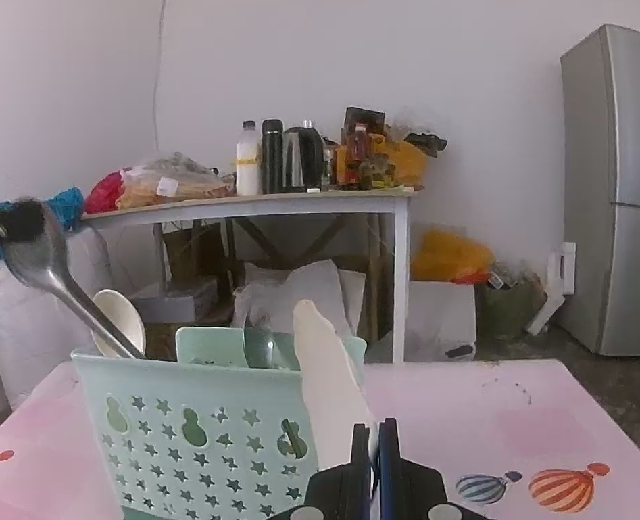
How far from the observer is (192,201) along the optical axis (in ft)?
3.706

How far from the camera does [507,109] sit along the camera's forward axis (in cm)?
209.1

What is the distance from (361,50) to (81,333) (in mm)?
2054

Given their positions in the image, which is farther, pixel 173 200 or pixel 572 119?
pixel 572 119

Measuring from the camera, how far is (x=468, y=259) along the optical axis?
80.91 inches

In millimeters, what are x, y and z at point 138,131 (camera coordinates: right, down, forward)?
(-1169, -858, 2426)

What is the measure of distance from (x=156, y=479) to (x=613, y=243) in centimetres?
193.8

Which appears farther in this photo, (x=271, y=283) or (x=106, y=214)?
(x=271, y=283)

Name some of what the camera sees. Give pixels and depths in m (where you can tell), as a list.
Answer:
- grey table [253, 201]: 1.103 m
- pink tablecloth [545, 429]: 0.358 m
- white spoon [331, 374]
- mint green basket [186, 429]: 0.207 m
- silver fridge [633, 191]: 1.473 m

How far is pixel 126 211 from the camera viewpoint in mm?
1162

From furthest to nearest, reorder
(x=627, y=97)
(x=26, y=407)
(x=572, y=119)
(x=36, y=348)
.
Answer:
(x=572, y=119)
(x=627, y=97)
(x=36, y=348)
(x=26, y=407)

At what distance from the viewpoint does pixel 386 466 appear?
0.296 feet

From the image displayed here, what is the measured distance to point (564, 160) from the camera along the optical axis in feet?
6.708

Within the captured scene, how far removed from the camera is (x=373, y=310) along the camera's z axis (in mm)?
1743

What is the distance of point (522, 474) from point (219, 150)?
248.0 centimetres

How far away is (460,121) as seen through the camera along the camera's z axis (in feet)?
7.066

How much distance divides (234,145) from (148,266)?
872 millimetres

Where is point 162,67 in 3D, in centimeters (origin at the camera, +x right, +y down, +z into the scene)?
(-109.5, -134.9, 251.9)
